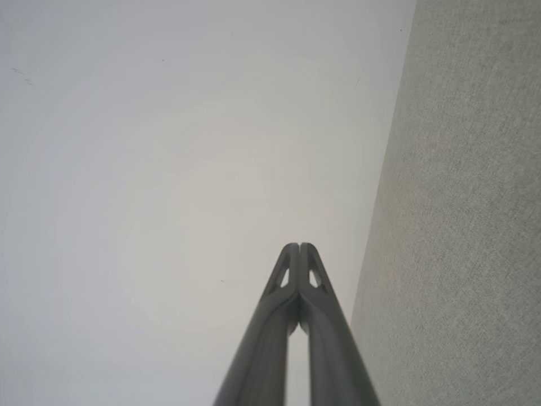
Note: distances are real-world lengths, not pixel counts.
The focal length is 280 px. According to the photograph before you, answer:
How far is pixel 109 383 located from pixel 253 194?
74.3 centimetres

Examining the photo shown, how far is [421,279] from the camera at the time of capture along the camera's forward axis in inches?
9.44

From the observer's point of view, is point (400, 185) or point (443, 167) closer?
point (443, 167)

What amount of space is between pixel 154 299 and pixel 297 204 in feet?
1.43

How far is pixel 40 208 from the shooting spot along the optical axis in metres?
0.59

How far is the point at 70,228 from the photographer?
61.8 centimetres

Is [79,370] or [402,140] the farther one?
[79,370]

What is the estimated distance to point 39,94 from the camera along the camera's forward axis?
0.49 metres

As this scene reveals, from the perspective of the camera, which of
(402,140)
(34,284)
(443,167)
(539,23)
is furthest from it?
(34,284)

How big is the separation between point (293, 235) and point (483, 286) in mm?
496

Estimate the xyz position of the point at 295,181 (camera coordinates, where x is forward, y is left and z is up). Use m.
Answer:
(0.590, -0.052, 0.045)

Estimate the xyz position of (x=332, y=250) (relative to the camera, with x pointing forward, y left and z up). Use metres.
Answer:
(0.660, -0.150, -0.113)

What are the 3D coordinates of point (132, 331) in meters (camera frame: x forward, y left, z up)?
(0.776, 0.369, -0.347)

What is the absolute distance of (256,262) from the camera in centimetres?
66.7

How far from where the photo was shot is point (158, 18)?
0.44m

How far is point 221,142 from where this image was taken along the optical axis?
556 millimetres

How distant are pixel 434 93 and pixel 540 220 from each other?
14.6 cm

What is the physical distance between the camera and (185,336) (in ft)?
2.56

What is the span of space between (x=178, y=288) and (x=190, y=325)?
129 millimetres

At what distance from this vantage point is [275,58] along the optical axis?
49.0cm

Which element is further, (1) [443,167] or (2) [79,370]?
(2) [79,370]

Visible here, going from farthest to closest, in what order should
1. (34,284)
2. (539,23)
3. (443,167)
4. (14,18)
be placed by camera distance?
(34,284) → (14,18) → (443,167) → (539,23)

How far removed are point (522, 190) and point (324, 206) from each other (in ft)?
1.59
